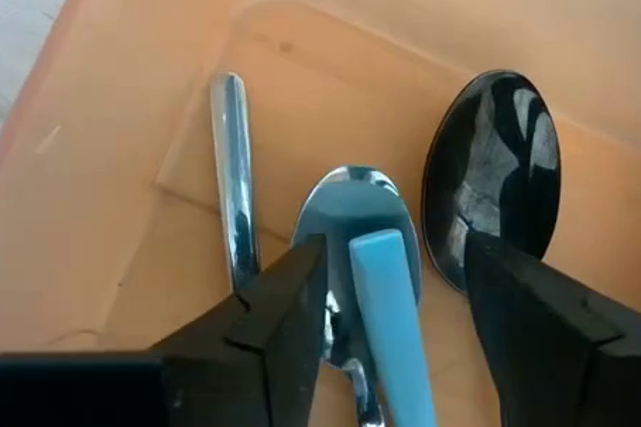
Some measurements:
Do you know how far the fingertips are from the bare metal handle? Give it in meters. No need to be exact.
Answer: 0.06 metres.
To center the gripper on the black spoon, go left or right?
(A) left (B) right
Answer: (B) right
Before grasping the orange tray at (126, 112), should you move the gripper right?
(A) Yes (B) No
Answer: (B) No
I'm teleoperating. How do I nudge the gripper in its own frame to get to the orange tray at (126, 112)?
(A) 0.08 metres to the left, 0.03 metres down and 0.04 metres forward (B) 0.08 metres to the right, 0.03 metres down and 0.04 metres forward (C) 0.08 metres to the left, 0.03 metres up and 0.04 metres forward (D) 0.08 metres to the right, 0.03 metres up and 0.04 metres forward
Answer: (C) 0.08 metres to the left, 0.03 metres up and 0.04 metres forward
